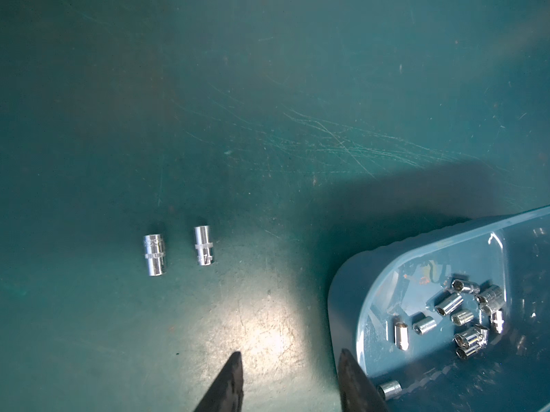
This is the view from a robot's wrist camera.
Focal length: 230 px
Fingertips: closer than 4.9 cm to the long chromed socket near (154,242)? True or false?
false
